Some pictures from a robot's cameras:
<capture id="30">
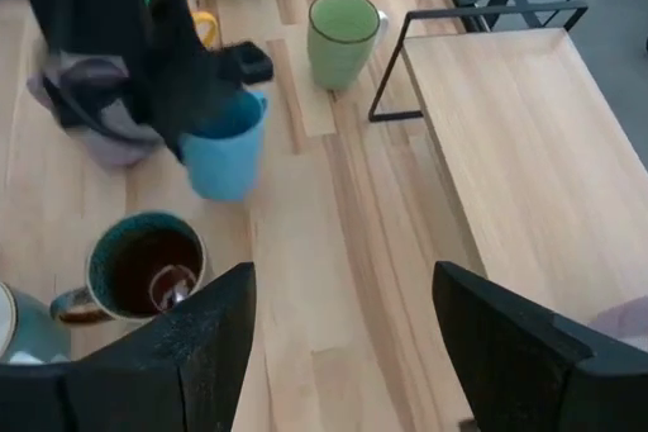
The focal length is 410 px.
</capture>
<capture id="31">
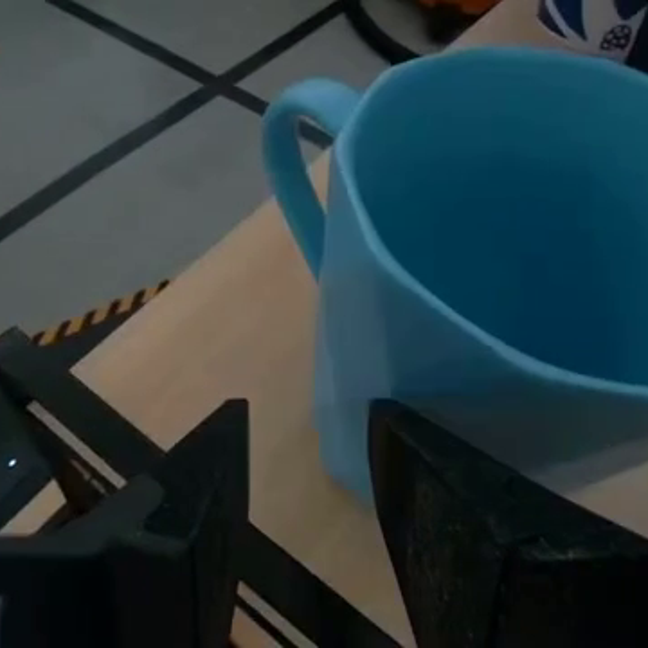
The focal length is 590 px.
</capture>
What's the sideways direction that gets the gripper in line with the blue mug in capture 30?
left
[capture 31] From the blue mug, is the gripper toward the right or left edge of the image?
left
